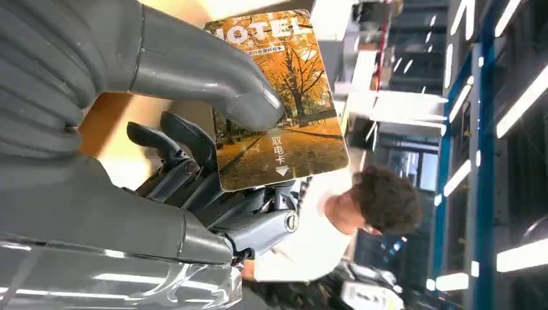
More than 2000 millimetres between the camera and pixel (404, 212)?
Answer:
No
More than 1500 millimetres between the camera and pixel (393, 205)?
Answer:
No
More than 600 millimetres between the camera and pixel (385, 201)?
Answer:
Yes
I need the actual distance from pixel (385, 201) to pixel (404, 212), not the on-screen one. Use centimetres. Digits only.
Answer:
6.0
